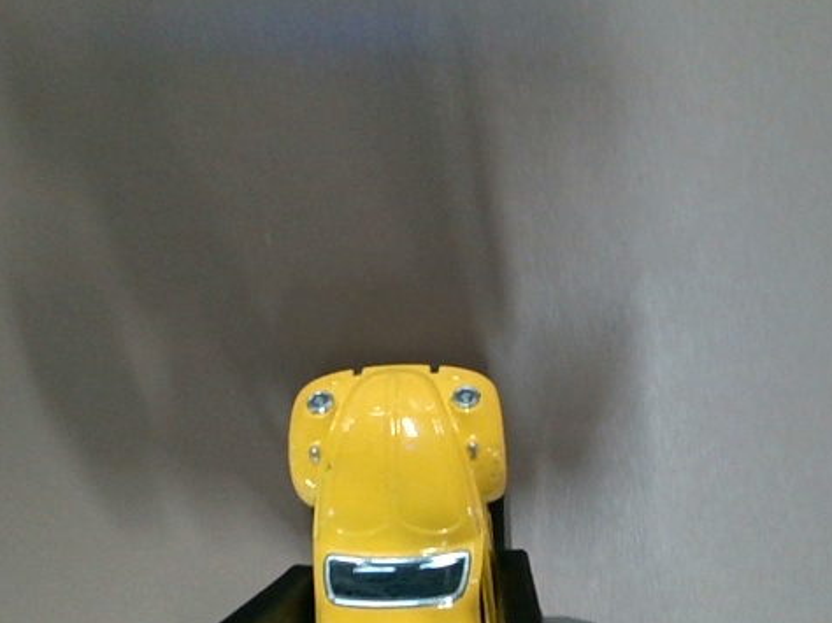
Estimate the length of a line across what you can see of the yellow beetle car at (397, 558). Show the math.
Real span ~ 3.5 cm
Endpoints: (315, 558), (492, 558)
Span in the image = 492 - 315 = 177 px
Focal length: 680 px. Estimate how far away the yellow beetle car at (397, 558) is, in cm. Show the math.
Depth = focal length * real span / span in the image = 680 * 3.5 / 177 = 13.4 cm
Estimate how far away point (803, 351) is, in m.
0.149
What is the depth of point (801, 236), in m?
0.143
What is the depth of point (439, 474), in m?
0.133
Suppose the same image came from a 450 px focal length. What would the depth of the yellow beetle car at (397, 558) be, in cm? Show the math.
Depth = focal length * real span / span in the image = 450 * 3.5 / 177 = 8.9 cm
